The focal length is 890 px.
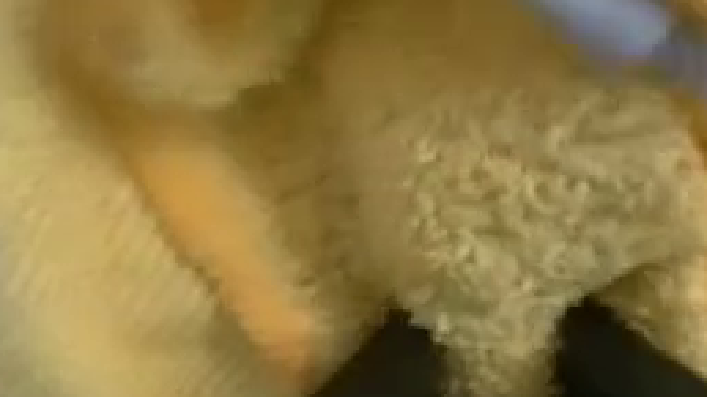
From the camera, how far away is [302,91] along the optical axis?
0.314 ft

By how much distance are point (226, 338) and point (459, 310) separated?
2.7cm

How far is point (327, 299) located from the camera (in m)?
0.098

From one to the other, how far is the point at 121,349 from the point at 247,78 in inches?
1.32

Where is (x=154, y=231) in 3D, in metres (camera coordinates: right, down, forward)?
(-0.022, 0.004, 0.100)

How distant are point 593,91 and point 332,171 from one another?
0.029 m

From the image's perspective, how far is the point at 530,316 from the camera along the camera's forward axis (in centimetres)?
9.2

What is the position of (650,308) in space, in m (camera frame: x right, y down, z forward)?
(0.031, 0.012, 0.092)

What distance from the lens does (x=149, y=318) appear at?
3.97 inches

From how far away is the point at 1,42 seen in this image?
0.303ft

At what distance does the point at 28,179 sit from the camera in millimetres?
96

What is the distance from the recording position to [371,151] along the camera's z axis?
9.2 centimetres

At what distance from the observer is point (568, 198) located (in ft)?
0.289

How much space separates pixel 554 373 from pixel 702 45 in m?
0.038

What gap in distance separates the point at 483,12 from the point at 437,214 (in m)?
0.021

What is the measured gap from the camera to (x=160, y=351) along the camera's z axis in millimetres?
102

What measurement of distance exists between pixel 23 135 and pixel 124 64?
14 millimetres

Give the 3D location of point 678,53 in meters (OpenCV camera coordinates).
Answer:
(0.031, -0.014, 0.083)
